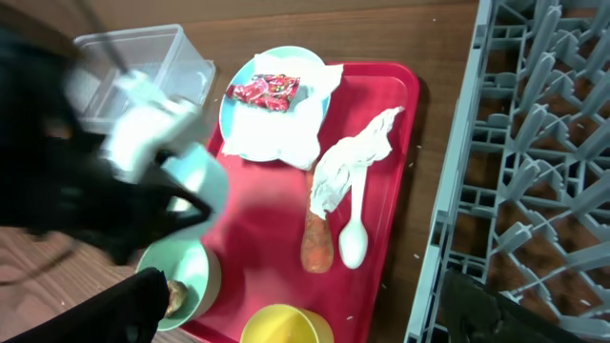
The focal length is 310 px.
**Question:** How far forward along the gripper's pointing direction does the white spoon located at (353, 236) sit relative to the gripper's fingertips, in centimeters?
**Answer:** The approach-axis offset between the TCP and the white spoon located at (353, 236) is 22.0 centimeters.

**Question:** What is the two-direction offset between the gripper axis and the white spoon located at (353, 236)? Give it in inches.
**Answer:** In the gripper's own frame, pointing the fingers straight at the white spoon located at (353, 236) calls for a shift of 2.3 inches right and 5.7 inches down.

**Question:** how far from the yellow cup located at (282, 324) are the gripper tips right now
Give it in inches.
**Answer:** Measured from the fingertips, the yellow cup located at (282, 324) is 9.5 inches away.

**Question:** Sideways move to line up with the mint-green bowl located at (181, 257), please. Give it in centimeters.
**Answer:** Lining my fingers up with the mint-green bowl located at (181, 257) takes a sideways move of 17.2 centimeters left.

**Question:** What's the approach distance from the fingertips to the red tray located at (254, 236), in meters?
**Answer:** For the fingertips to be even with the red tray located at (254, 236), the arm must advance 0.266 meters.

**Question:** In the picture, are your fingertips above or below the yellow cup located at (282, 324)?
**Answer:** In the picture, the fingertips are above the yellow cup located at (282, 324).

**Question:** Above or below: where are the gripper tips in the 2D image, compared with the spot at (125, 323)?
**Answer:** In the 2D image, the gripper tips are above the spot at (125, 323).

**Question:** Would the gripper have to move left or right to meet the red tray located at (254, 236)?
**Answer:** Aligning the TCP with the red tray located at (254, 236) requires a shift to the left.

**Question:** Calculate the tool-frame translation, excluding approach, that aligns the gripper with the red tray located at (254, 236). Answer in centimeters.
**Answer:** The alignment correction needed for the red tray located at (254, 236) in the gripper's own frame is 6.4 centimeters left and 18.0 centimeters down.

